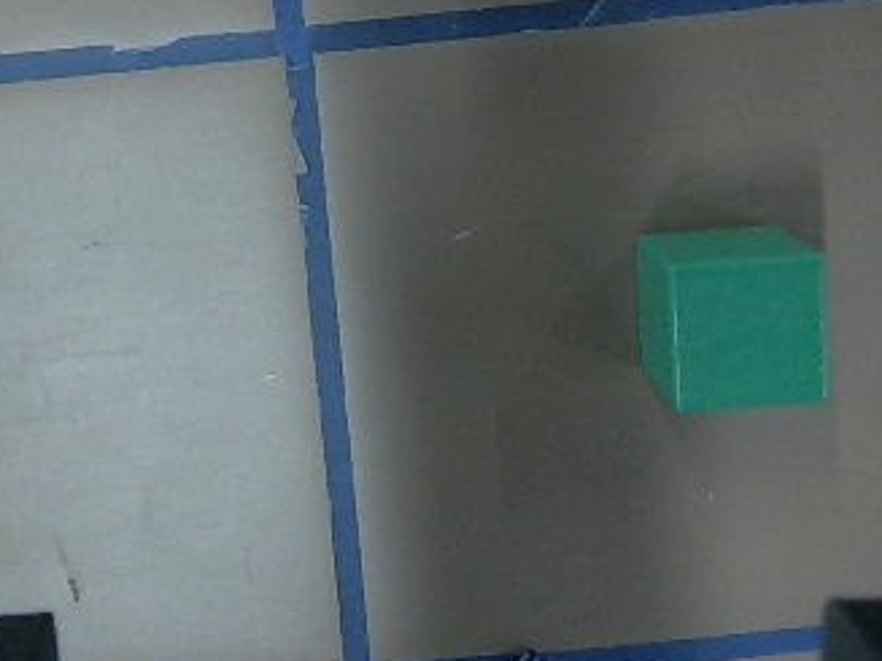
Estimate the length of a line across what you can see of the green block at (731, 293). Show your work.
Real span ≈ 5.9 cm
Edge pixels: (729, 231), (736, 409)
Span in pixels = sqrt((736 - 729)^2 + (409 - 231)^2) = 178 px
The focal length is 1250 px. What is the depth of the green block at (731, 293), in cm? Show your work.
Distance = focal length * real span / span in pixels = 1250 * 5.9 / 178 = 41.4 cm
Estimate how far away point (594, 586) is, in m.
0.462
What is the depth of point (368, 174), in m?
0.440
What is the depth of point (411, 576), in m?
0.463
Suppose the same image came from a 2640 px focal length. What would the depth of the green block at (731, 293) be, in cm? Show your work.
Distance = focal length * real span / span in pixels = 2640 * 5.9 / 178 = 87.5 cm
